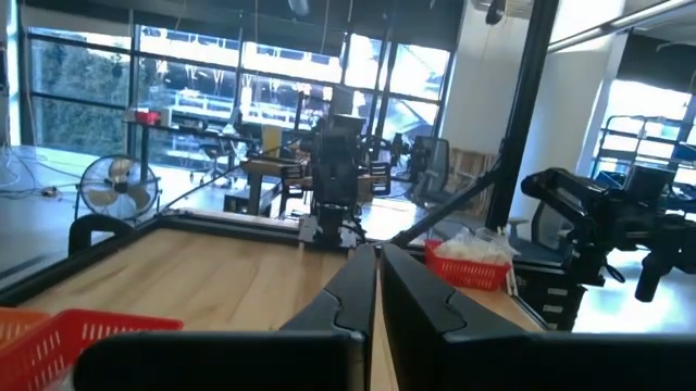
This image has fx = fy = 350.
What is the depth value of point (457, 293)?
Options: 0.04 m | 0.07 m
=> 0.07 m
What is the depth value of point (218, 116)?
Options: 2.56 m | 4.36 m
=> 4.36 m
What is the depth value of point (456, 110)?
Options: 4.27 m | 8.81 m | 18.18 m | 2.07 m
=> 4.27 m
